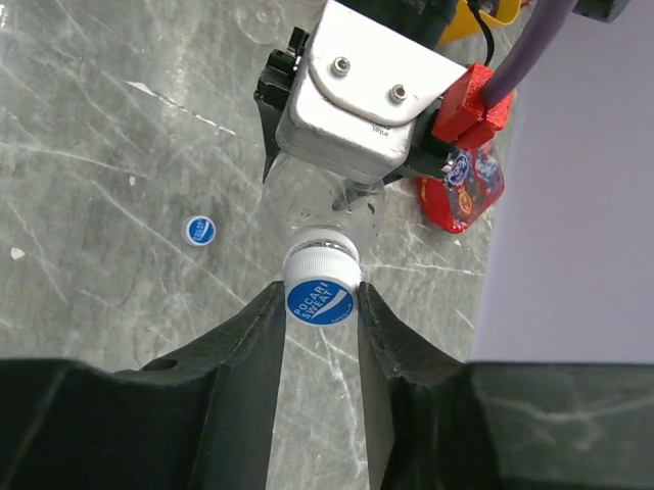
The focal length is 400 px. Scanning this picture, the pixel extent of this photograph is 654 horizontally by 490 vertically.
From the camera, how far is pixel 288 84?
17.8 centimetres

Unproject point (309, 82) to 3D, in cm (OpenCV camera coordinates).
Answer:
(-0.8, -4.9, 12.2)

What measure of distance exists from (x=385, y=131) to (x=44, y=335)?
34.5 cm

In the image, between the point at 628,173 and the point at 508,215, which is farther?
the point at 508,215

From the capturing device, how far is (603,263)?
0.572m

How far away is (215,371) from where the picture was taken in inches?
2.73

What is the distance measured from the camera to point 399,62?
0.419 ft

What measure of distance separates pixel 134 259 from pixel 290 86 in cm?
26.8

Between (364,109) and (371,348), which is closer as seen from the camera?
(371,348)

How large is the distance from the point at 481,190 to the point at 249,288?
1.241 feet

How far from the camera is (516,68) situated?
3.97 inches

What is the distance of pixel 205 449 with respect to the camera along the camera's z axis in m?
0.062

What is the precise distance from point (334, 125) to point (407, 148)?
0.025 m

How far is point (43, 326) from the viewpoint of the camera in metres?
0.329

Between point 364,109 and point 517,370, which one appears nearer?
point 517,370

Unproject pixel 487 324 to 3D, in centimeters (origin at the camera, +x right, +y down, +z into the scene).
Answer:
(26.4, 14.0, 69.1)

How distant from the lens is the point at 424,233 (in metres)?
0.608
